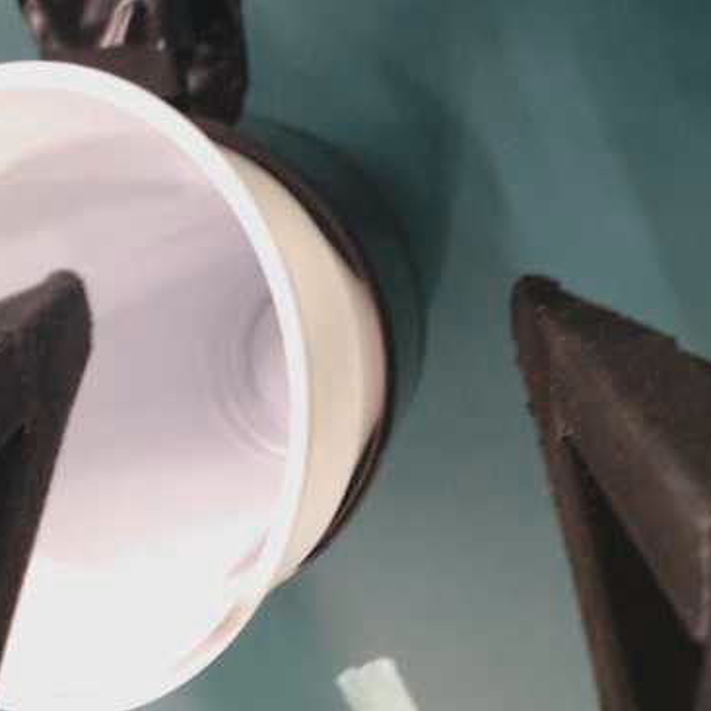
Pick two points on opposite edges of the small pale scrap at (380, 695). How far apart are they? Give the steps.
True size: about 1.2 cm
Opposite edges: (352, 709), (404, 684)
Size in pixels = sqrt((404 - 352)^2 + (709 - 684)^2) = 58 px
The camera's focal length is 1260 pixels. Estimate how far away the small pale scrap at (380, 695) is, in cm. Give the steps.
Distance = focal length * true size / size in pixels = 1260 * 1.2 / 58 = 26.1 cm
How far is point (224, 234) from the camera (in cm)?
21.8
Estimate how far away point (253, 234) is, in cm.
14.1
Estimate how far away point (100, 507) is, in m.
0.197
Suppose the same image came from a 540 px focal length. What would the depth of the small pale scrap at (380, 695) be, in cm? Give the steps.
Distance = focal length * true size / size in pixels = 540 * 1.2 / 58 = 11.2 cm
